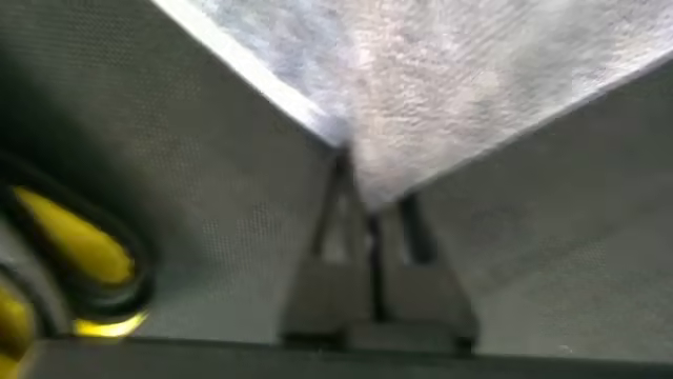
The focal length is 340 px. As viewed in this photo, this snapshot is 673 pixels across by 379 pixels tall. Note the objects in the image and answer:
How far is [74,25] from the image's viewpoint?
10.3 cm

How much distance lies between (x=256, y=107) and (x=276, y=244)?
0.056m

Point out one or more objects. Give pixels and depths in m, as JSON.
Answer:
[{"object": "grey towel", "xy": [442, 95], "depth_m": 0.110}, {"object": "yellow towel", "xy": [74, 247], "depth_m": 0.126}]

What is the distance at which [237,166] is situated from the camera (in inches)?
4.81

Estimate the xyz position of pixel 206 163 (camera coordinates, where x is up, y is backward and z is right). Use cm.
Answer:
(0.9, -12.2, -4.5)

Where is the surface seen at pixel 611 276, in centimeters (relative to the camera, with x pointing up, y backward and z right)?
(-3.5, -13.5, 11.3)

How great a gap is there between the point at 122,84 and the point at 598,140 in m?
0.156

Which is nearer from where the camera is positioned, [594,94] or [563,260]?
[594,94]

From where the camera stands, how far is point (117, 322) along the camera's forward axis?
0.429ft

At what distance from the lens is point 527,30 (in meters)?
0.099

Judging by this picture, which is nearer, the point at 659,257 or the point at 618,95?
the point at 618,95

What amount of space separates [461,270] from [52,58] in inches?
6.45

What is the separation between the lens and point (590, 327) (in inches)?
5.87

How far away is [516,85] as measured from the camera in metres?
0.106

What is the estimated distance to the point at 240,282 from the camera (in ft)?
0.490

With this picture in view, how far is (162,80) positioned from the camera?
0.357 ft

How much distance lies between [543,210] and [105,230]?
0.548ft

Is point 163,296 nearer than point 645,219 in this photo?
No
